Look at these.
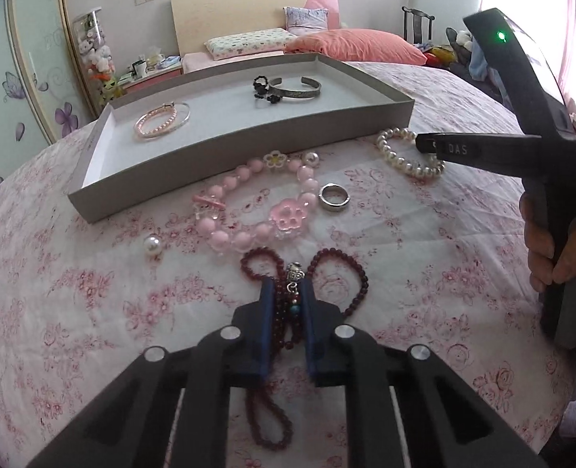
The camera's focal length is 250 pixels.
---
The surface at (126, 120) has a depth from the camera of 10.2 inches.
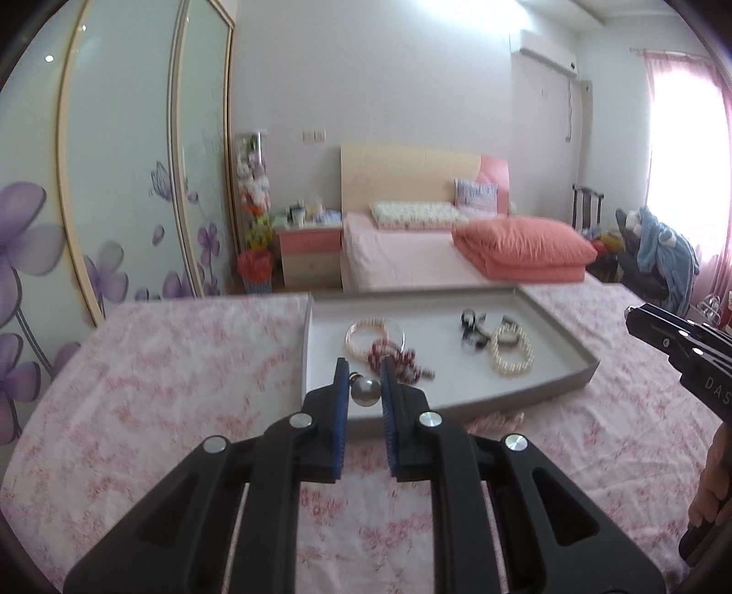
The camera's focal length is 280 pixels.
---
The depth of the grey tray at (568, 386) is 9.3 inches.
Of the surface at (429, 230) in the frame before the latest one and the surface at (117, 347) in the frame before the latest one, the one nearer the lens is the surface at (117, 347) in the frame before the latest one.
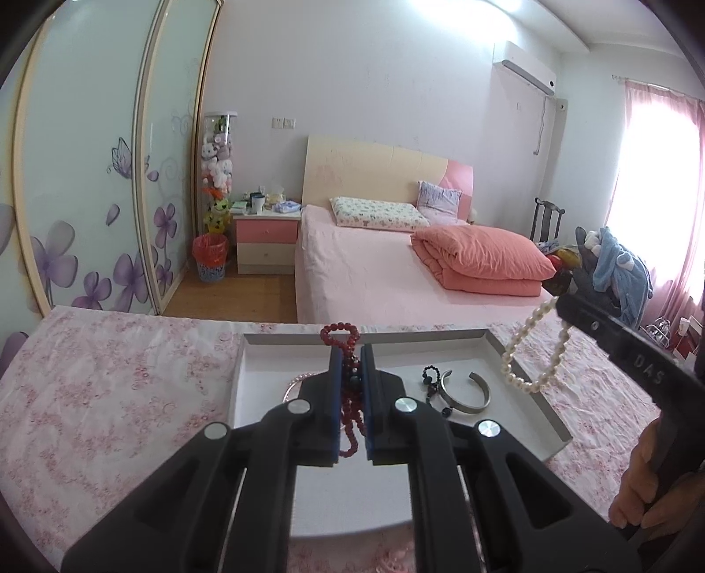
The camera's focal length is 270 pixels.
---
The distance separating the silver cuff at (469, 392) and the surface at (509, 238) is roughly 49.7 inches.
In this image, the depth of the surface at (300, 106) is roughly 66.1 inches.
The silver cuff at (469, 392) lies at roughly 11.2 inches from the camera.
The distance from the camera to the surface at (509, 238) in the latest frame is 49.5 inches.
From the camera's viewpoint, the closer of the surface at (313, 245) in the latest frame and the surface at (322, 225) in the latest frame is the surface at (313, 245) in the latest frame.
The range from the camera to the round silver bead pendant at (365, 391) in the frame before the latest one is 4.5 inches.
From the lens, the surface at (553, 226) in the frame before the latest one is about 47.9 inches away.
